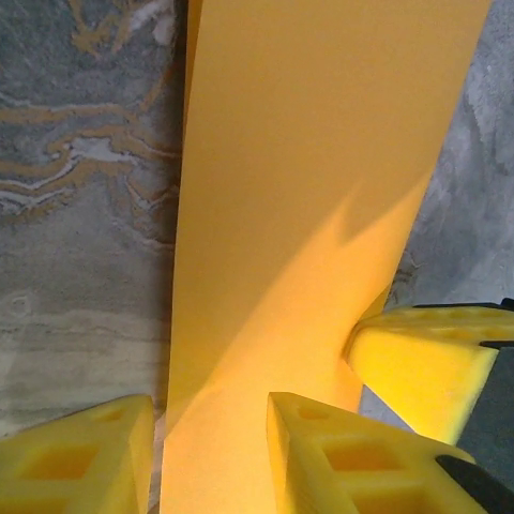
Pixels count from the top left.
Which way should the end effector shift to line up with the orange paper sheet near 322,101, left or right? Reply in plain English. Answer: From what I can see, right.
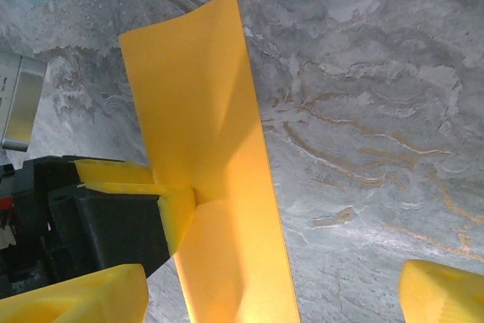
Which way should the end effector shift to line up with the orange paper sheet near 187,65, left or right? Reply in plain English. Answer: From what I can see, left.
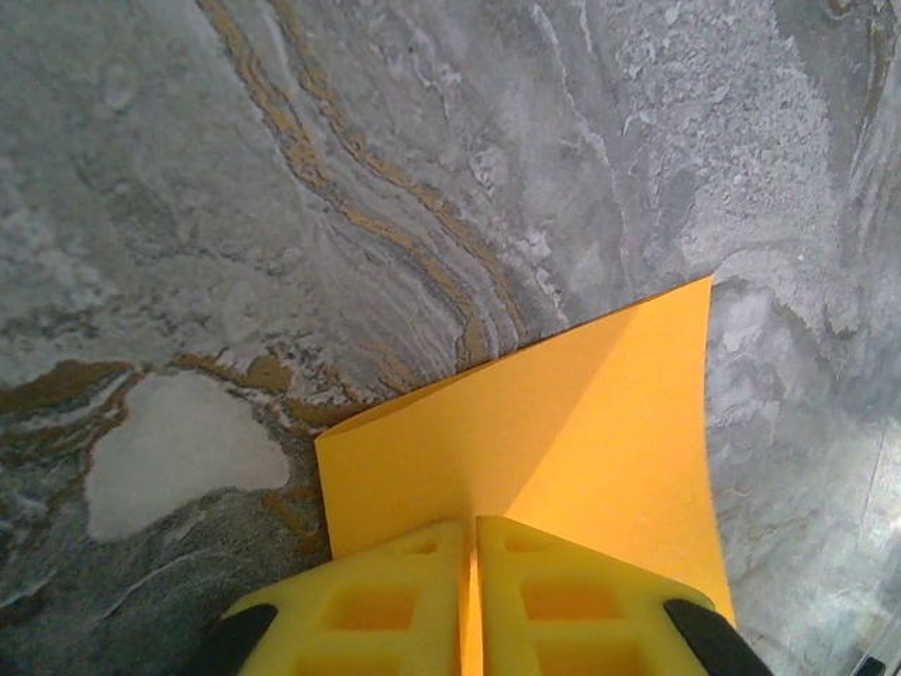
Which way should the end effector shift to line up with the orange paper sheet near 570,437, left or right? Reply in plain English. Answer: From what I can see, right.
